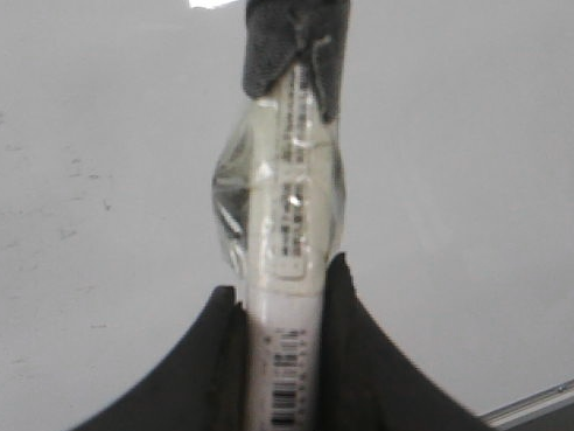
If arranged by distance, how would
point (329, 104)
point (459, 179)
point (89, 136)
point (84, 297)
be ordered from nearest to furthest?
point (329, 104) < point (89, 136) < point (84, 297) < point (459, 179)

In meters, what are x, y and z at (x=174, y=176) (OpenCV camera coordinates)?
(-0.061, -0.021, 0.311)

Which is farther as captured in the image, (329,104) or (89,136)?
(89,136)

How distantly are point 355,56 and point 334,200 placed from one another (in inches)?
9.08

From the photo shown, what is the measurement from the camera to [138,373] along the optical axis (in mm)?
340

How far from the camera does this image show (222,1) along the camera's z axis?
29.0 centimetres

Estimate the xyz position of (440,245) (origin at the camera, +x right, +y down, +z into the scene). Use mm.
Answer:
(95, 19, 358)

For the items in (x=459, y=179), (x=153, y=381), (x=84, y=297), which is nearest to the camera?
(x=153, y=381)

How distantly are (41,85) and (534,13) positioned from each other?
27.2cm

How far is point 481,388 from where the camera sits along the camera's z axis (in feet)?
1.289

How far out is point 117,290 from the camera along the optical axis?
1.058 feet

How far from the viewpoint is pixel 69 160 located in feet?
0.969

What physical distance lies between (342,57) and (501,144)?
10.70 inches

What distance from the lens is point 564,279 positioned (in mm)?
381

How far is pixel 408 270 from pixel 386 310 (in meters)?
0.029

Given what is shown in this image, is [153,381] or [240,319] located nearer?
[153,381]

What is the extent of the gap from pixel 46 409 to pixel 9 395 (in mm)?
21

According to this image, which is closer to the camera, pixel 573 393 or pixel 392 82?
pixel 392 82

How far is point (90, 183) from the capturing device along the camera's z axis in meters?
0.301

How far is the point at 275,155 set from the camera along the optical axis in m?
0.097

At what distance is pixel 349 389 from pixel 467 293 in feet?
1.007

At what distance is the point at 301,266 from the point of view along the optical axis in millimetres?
97

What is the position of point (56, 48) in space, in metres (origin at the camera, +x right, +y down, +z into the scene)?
(-0.112, -0.081, 0.279)
